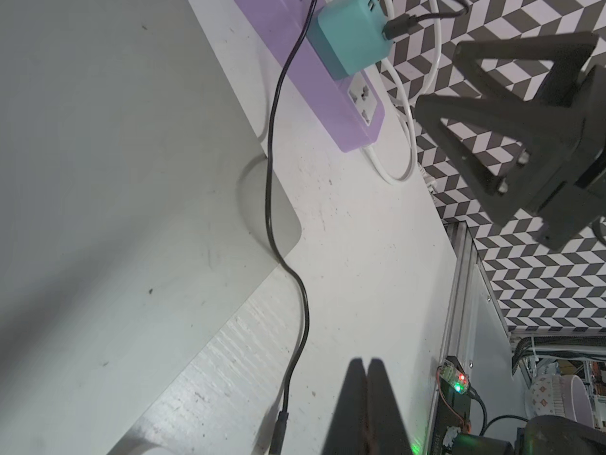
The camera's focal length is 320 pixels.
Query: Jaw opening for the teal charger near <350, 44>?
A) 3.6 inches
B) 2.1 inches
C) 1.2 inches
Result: B) 2.1 inches
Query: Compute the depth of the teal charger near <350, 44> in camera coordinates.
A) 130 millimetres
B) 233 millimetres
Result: B) 233 millimetres
